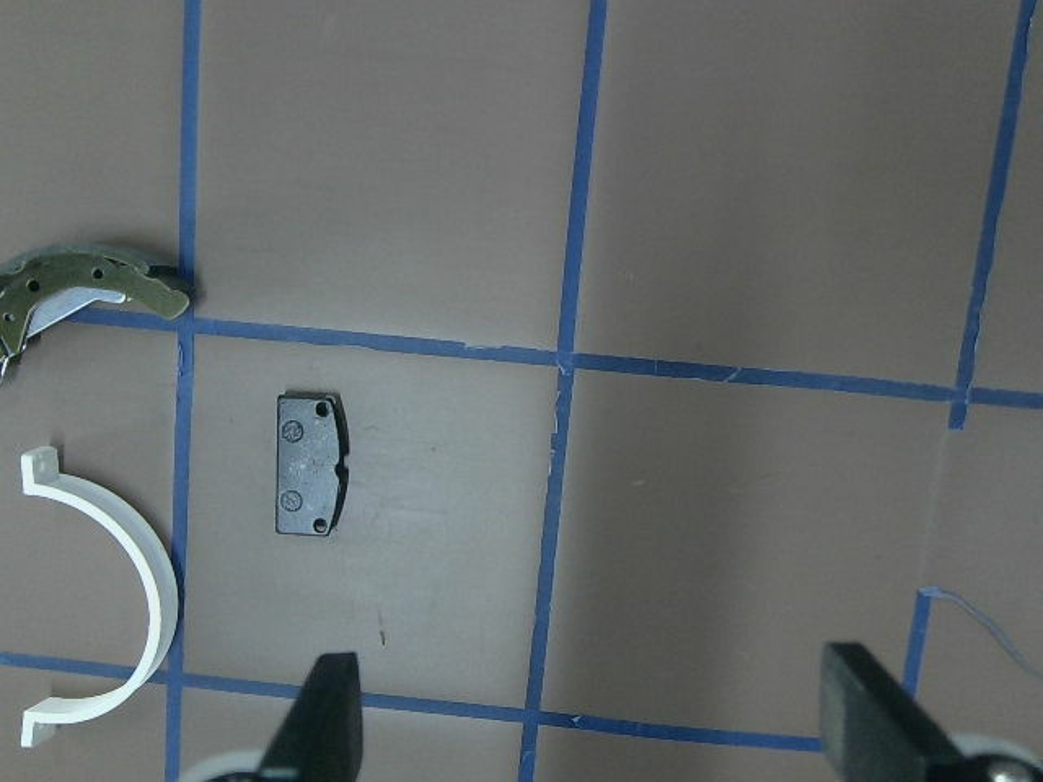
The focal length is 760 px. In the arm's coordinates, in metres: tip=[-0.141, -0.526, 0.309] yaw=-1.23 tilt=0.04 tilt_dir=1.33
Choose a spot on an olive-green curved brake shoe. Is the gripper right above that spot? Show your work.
Olive-green curved brake shoe: at (49, 284)
Spot straight below the gripper: (568, 440)
Error right in the picture ≈ -0.311 m
Error up in the picture ≈ 0.103 m
Picture right, in the arm's axes = (cos(yaw), sin(yaw)) = (cos(-1.23), sin(-1.23)) = (0.334, -0.942)
Picture up, in the arm's axes = (-sin(yaw), cos(yaw)) = (0.942, 0.334)
Move = error right × picture right + error up × picture up = -0.311 × (0.334, -0.942) + 0.103 × (0.942, 0.334) = (-0.007, 0.327) m
Target = tip + move = (-0.141, -0.526) + (-0.007, 0.327) = (-0.148, -0.199) m
Distance to move = √((-0.007)² + 0.327²) = 0.327 m
Lined up (within 0.02 m)? 0.327 ≥ 0.02, so no
